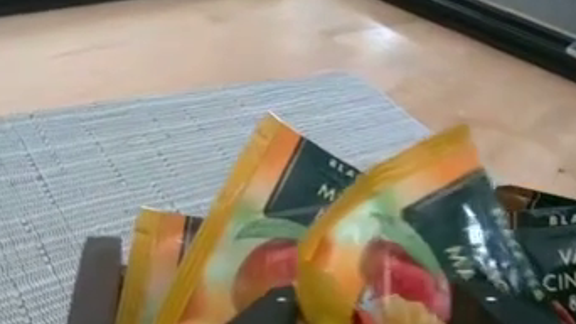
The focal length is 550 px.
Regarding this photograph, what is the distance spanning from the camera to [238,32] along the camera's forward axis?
0.429 metres

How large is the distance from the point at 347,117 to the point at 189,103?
97 millimetres

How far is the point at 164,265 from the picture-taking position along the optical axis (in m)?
0.123

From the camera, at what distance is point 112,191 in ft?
0.790

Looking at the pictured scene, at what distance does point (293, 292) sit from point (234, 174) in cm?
4.1

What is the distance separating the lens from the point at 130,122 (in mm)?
293

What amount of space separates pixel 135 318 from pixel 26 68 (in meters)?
0.252

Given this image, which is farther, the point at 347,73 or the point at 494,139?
the point at 347,73

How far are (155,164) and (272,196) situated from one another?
145 millimetres

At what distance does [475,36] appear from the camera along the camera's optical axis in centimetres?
54.0

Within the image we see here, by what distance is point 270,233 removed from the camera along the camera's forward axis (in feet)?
0.403

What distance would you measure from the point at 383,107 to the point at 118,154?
179 millimetres

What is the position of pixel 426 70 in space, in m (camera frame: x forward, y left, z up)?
(0.443, -0.113, 0.074)

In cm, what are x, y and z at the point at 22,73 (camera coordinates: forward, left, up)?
(31.5, 14.7, 4.8)

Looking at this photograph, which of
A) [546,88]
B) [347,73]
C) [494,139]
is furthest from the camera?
[546,88]

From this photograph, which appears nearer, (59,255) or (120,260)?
(120,260)

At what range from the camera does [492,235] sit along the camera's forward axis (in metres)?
0.121

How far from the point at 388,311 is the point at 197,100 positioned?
0.246m

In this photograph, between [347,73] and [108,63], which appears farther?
[347,73]

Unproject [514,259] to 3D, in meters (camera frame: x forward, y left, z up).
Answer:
(0.120, -0.052, -0.022)

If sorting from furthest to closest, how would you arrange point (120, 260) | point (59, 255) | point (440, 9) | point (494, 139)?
point (440, 9)
point (494, 139)
point (59, 255)
point (120, 260)

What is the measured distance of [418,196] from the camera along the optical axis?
0.402 ft

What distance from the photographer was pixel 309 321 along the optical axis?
0.099 metres
